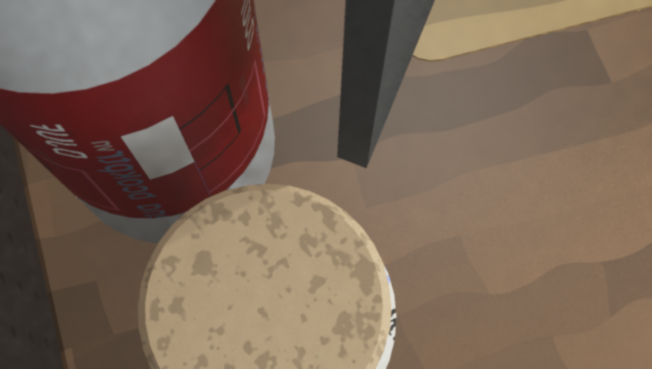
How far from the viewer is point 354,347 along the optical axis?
0.650ft

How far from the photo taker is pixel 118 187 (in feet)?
0.826

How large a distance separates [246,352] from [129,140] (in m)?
0.058

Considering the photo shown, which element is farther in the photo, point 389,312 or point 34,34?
point 389,312

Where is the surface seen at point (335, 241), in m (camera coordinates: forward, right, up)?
(0.204, 0.002, -0.013)

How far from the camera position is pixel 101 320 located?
0.319 m

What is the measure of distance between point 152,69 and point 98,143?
0.035 metres

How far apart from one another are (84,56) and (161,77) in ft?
0.081

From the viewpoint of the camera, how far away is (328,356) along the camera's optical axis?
0.198 meters

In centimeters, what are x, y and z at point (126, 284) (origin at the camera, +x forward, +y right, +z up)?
(32.2, -7.0, -3.5)

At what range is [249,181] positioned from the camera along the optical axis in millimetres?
307

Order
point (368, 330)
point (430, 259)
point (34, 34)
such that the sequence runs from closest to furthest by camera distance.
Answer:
point (34, 34) < point (368, 330) < point (430, 259)

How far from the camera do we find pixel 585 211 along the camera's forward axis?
330mm

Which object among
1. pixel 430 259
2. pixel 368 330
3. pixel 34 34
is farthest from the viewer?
pixel 430 259

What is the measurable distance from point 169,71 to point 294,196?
4.0cm

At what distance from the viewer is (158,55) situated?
0.600 ft

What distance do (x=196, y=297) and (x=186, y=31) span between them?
0.191 feet

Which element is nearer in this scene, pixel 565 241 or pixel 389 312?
pixel 389 312

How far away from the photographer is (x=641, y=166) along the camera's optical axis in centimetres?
33.4

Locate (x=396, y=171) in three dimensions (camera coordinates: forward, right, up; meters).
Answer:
(0.334, 0.026, 0.005)

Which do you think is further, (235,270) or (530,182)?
(530,182)

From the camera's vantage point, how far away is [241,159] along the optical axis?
0.916ft
